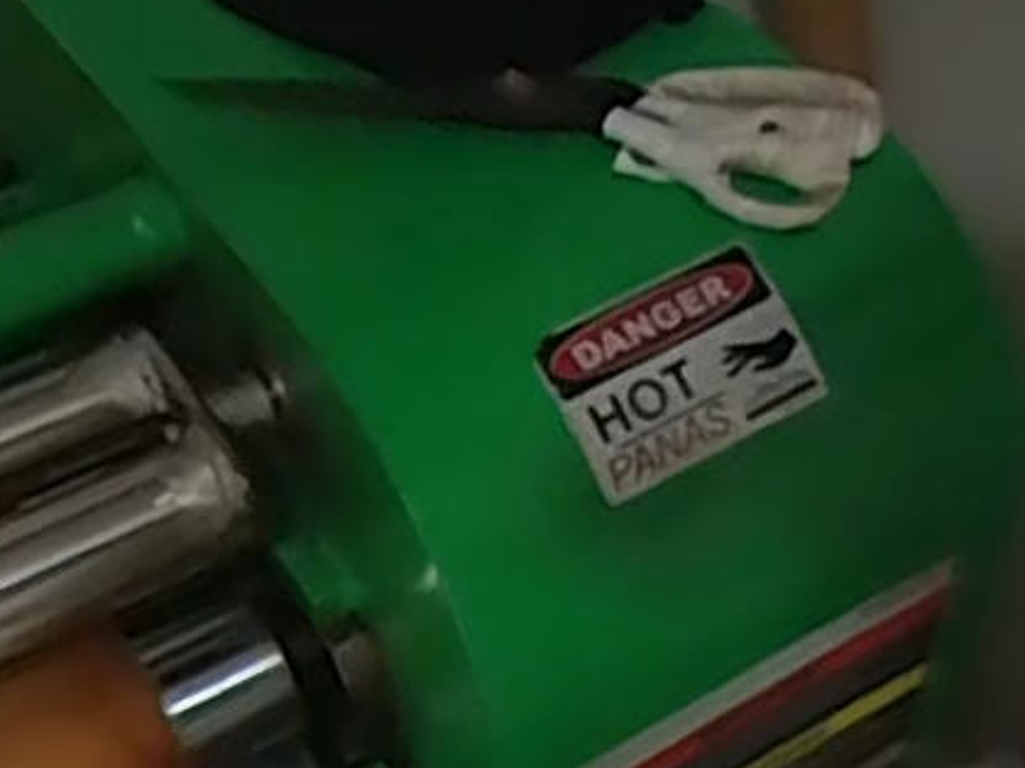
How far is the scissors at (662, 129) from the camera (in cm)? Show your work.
Edge pixels: (187, 98), (878, 98)
True span across the view: about 29.8 cm
Span in the image = 878 - 187 = 691 px
Focal length: about 1620 px
Depth = focal length * true span / span in the image = 1620 * 29.8 / 691 = 69.9 cm
